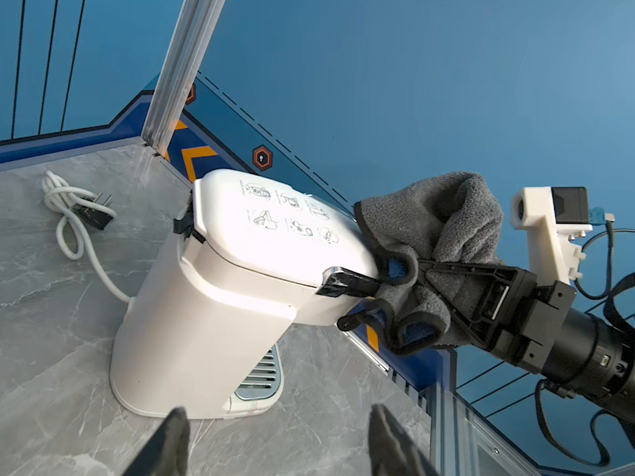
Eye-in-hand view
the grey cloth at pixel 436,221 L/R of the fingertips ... right
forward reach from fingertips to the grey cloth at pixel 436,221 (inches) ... 8.2
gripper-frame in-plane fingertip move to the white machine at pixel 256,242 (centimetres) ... 1.8 left / 2.5 down
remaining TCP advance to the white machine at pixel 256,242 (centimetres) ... 15.0
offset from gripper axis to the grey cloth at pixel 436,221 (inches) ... 5.4 right / 1.5 down
